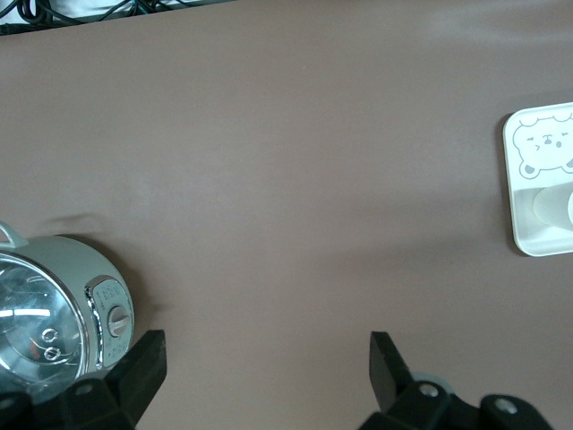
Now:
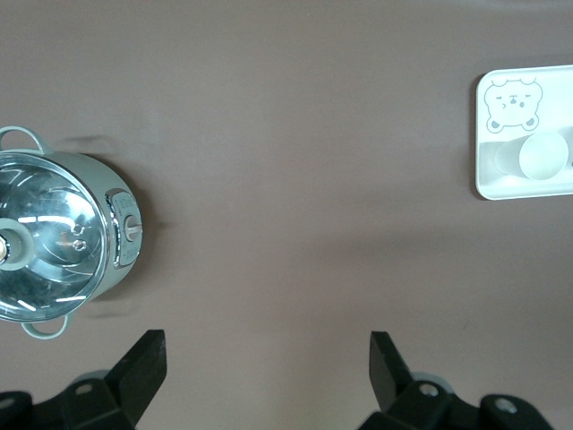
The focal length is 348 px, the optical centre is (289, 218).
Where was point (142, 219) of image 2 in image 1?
[134, 304]
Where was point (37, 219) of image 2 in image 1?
[13, 312]
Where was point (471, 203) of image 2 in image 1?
[510, 261]
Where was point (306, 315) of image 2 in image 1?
[326, 403]
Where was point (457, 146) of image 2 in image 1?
[487, 197]
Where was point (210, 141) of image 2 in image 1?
[205, 211]
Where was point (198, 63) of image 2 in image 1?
[188, 128]
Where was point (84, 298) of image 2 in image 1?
hidden
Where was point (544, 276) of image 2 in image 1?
out of view
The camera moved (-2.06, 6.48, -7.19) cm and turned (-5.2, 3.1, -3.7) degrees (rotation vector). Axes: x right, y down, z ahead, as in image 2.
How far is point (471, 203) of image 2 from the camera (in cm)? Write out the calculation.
In image 1: (510, 261)
Lens distortion: small
With the camera's turn undone = (510, 261) rotated by (5.2, -3.1, 3.7) degrees = (481, 241)
Disparity in y = 241 - 203 = 38 px
Pixels from centre = 241 - 218 = 23 px
Depth = (focal length * move down - pixels from centre * move ahead) / disparity = (348 * 6.48 - 23 * (-7.19)) / 38 = (2255.04 - (-165.37)) / 38 = 2420.41 / 38 = 63.7 cm
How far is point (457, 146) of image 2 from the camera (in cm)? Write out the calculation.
In image 1: (487, 197)
Lens distortion: small
With the camera's turn undone = (487, 197) rotated by (5.2, -3.1, 3.7) degrees = (466, 178)
Disparity in y = 178 - 146 = 32 px
Pixels from centre = 178 - 218 = -40 px
Depth = (focal length * move down - pixels from centre * move ahead) / disparity = (348 * 6.48 - (-40) * (-7.19)) / 32 = (2255.04 - 287.6) / 32 = 1967.44 / 32 = 61.5 cm
